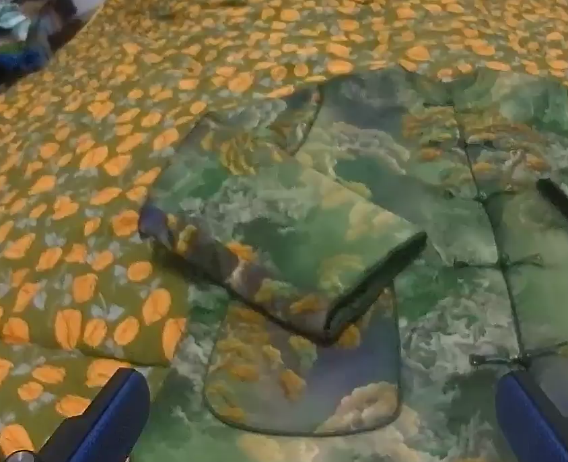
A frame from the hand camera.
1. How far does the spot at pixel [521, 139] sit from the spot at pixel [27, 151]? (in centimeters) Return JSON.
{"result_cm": 88.4}
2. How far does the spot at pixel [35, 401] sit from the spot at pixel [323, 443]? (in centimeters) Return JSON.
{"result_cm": 28.1}
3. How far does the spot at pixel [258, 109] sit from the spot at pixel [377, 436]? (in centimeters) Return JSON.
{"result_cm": 49.5}
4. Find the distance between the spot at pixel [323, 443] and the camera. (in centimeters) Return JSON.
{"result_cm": 26.1}
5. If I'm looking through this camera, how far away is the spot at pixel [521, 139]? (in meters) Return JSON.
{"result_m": 0.495}
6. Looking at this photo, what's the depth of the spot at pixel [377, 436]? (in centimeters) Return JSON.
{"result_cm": 26.0}
